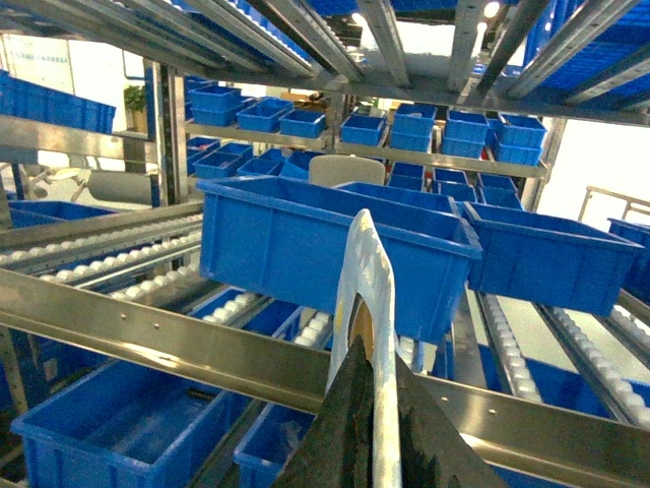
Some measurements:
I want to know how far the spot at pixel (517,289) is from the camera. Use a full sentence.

The estimated depth of the spot at pixel (517,289) from the camera is 91.9 cm.

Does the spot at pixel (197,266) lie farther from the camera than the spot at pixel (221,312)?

Yes.

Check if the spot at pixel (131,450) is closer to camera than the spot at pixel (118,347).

No.

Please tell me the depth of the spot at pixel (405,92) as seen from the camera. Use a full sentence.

The distance between the lens and the spot at pixel (405,92) is 111.2 cm.

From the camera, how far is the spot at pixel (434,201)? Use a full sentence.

The spot at pixel (434,201) has a depth from the camera of 109.8 cm.

